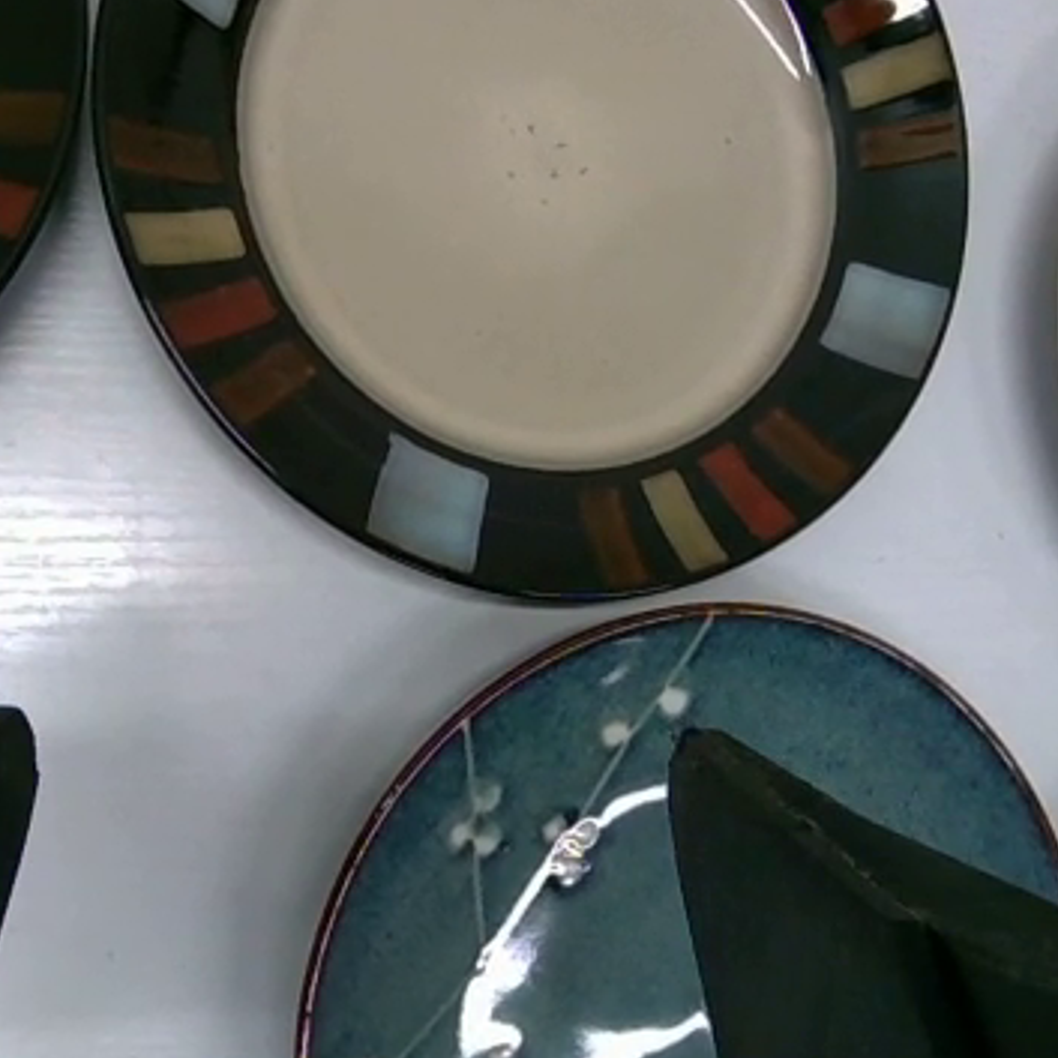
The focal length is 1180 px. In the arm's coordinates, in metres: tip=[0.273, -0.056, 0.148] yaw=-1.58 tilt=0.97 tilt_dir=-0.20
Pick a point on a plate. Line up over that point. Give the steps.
Plate: pixel (534, 202)
Going straight down, the gripper lands at: (222, 715)
Gap right in the image ≈ 0.075 m
Gap up in the image ≈ 0.129 m
Image right, in the arm's axes = (cos(yaw), sin(yaw)) = (cos(-1.58), sin(-1.58)) = (-0.009, -1.000)
Image up, in the arm's axes = (-sin(yaw), cos(yaw)) = (1.000, -0.009)
Move = gap right · image right + gap up · image up = 0.075 · (-0.009, -1.000) + 0.129 · (1.000, -0.009) = (0.128, -0.076) m
Goal = tip + move = (0.273, -0.056) + (0.128, -0.076) = (0.401, -0.132) m
Length of the move = √(0.128² + (-0.076)²) = 0.149 m
Lined up before the move (within 0.02 m)? 0.149 ≥ 0.02, so no
